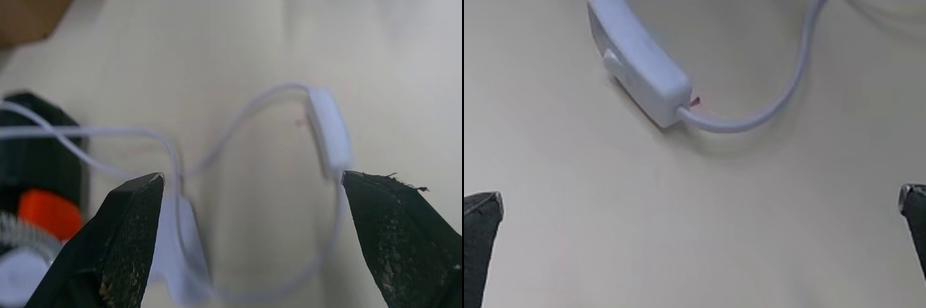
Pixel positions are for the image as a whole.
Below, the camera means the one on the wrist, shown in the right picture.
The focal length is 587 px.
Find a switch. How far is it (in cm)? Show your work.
Location: (638, 61)
Edge pixels: (588, 1), (677, 109)
Size in pixels = √((677 − 588)² + (109 − 1)²) = 140 px
Actual size ≈ 5.6 cm
Depth = focal length × actual size / size in pixels = 587 × 5.6 / 140 = 23.5 cm
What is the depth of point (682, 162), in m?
0.232
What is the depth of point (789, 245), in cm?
22.2
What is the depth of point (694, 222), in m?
0.222
